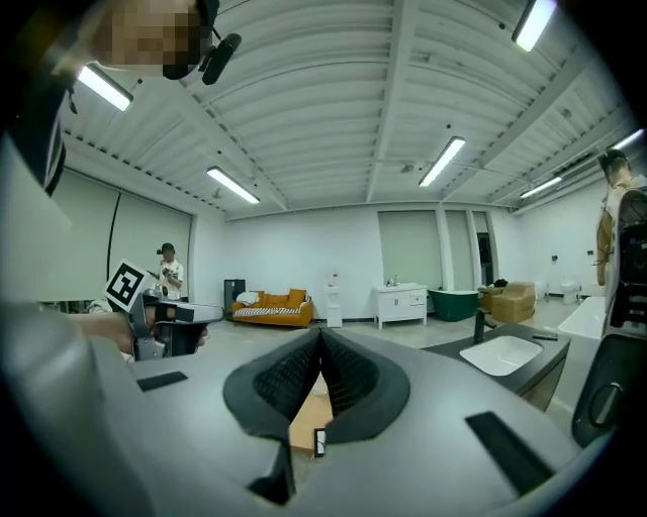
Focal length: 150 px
distance from camera to point (329, 179): 283 cm
depth to point (407, 195): 330 cm
point (285, 198) distance from lens: 346 cm
point (377, 301) or point (278, 226) in front: point (377, 301)
